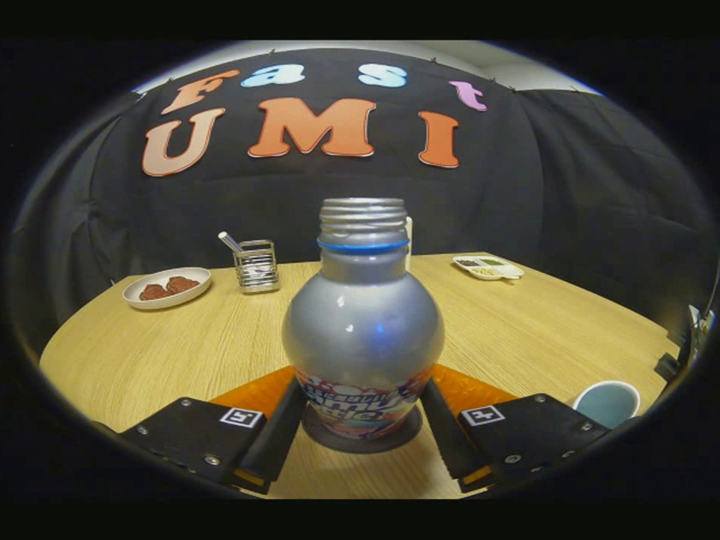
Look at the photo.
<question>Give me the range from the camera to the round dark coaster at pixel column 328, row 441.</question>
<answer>About 11.7 centimetres.</answer>
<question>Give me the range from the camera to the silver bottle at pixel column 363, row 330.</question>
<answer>About 7.9 centimetres.</answer>
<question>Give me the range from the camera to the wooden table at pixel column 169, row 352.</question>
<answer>About 20.6 centimetres.</answer>
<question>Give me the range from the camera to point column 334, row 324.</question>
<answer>About 8.0 centimetres.</answer>
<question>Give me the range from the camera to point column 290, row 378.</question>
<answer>About 11.6 centimetres.</answer>
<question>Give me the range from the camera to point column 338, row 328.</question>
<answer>About 8.0 centimetres.</answer>
